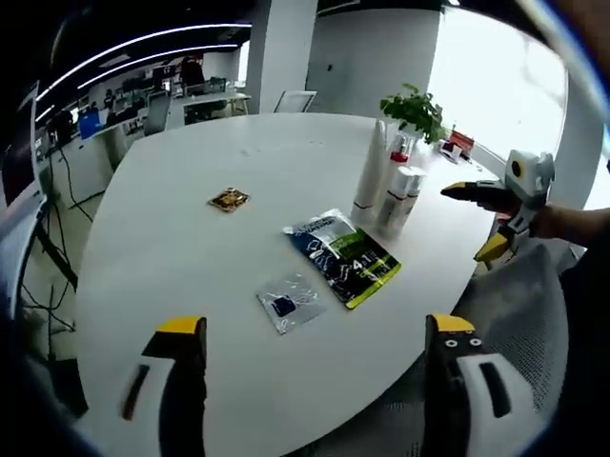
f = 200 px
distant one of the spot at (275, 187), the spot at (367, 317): The spot at (275, 187).
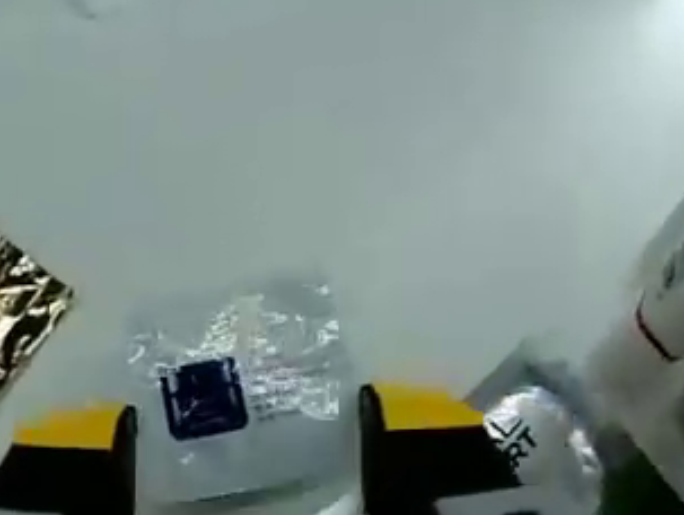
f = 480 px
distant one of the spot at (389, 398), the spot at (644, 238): The spot at (644, 238).
